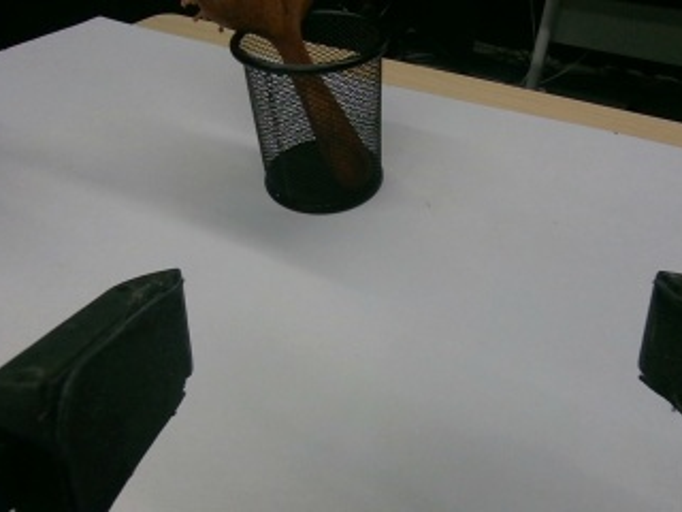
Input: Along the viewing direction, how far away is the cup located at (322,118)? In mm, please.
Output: 257 mm
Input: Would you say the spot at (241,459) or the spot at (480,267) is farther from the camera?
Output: the spot at (480,267)
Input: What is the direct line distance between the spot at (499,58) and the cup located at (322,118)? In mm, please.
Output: 1895 mm
